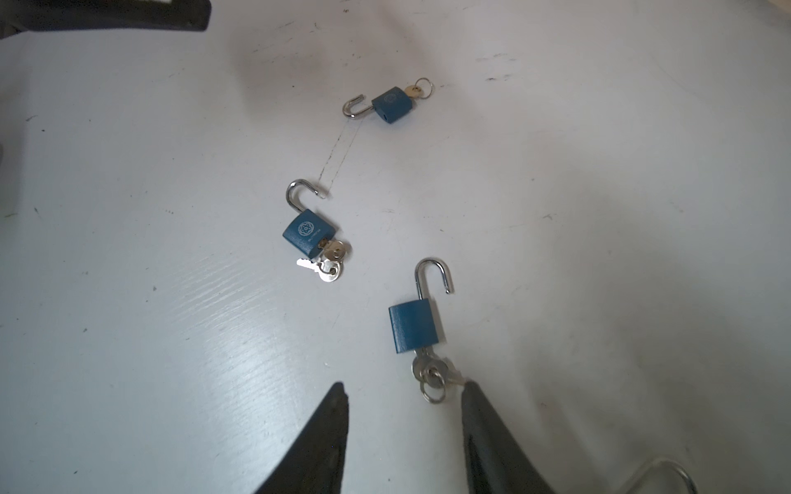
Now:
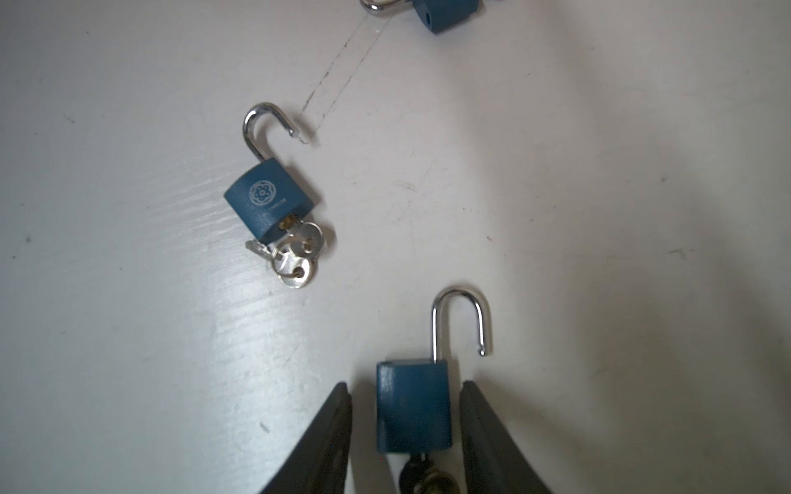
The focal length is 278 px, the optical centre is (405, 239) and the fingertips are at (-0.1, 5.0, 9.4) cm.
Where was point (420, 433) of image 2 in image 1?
[419, 337]
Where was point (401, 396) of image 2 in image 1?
[404, 320]
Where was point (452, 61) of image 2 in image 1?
[402, 138]
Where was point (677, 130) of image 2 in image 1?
[535, 153]
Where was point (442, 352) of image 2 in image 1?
[425, 294]
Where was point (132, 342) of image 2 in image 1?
[236, 333]
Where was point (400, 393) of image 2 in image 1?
[404, 319]
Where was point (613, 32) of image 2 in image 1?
[491, 106]
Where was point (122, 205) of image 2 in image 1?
[215, 255]
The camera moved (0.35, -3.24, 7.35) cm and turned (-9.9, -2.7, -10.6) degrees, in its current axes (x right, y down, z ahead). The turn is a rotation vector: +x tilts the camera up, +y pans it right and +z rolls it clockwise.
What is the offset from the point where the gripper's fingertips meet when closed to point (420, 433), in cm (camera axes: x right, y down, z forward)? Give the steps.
In image 1: (419, 337)
Lens distortion: small
Corrected for the turn = (419, 337) rotated by (9.9, 2.7, 10.6) degrees = (418, 288)
Disparity in y = 288 − 433 = -145 px
Pixels from centre = 288 − 239 = 49 px
Depth = (focal length × move down − pixels from centre × move ahead) / disparity = (278 × (-3.24) − 49 × 7.35) / (-145) = (-900.72 − 360.15) / (-145) = -1260.87 / (-145) = 8.7 cm
Right of the camera ≈ 0.5 cm
Down from the camera ≈ 5.7 cm
Offset = (right, down, depth) − fingertips = (0.5, 5.7, 8.7) − (-0.1, 5.0, 9.4) = (0.6, 0.7, -0.7) cm
Between the fingers? yes
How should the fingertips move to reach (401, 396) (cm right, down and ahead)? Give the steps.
In image 1: (404, 320)
Lens distortion: small
Corrected for the turn = (404, 320) rotated by (9.9, 2.7, 10.6) degrees = (407, 270)
Disparity in y = 270 − 396 = -126 px
Pixels from centre = 270 − 239 = 31 px
Depth = (focal length × move down − pixels from centre × move ahead) / disparity = (278 × (-3.24) − 31 × 7.35) / (-126) = (-900.72 − 227.85) / (-126) = -1128.57 / (-126) = 9.0 cm
Right of the camera ≈ -0.1 cm
Down from the camera ≈ 4.8 cm
Offset = (right, down, depth) − fingertips = (-0.1, 4.8, 9.0) − (-0.1, 5.0, 9.4) = (0.0, -0.2, -0.4) cm
Between the fingers? yes
